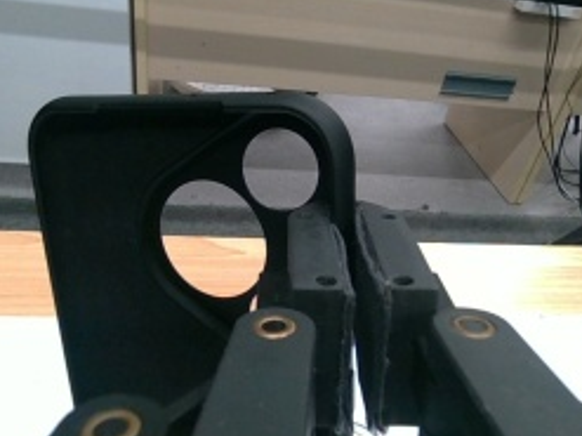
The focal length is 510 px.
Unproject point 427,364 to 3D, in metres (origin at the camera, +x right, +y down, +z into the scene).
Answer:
(0.020, 0.021, 0.075)

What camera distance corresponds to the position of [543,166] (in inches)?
63.78

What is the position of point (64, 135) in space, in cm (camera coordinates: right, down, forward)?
(-5.5, -2.0, 12.4)

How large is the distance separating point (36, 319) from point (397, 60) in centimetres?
123.7

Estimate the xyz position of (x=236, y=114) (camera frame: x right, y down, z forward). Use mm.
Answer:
(-13, -25, 121)

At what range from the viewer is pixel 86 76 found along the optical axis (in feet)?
3.989

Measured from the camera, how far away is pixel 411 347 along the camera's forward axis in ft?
0.265

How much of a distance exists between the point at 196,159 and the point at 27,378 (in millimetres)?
181

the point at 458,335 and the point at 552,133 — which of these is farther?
the point at 552,133

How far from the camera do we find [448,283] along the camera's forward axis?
375 mm

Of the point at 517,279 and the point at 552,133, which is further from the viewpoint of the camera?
the point at 552,133

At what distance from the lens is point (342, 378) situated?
0.277 feet

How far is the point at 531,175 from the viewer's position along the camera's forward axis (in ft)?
5.355

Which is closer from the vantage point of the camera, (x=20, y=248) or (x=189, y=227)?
(x=20, y=248)

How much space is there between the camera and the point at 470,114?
1.925 m

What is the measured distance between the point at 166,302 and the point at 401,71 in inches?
52.43

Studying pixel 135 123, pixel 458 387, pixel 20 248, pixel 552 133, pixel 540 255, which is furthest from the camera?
pixel 552 133

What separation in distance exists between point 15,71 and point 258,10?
0.588 m

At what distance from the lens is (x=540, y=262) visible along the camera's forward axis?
1.360 feet

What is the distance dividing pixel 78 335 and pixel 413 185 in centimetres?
161.7

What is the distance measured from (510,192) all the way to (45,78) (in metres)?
1.419

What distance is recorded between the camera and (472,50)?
1345mm

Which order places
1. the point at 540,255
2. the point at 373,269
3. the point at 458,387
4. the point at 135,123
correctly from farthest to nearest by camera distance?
the point at 540,255
the point at 135,123
the point at 373,269
the point at 458,387
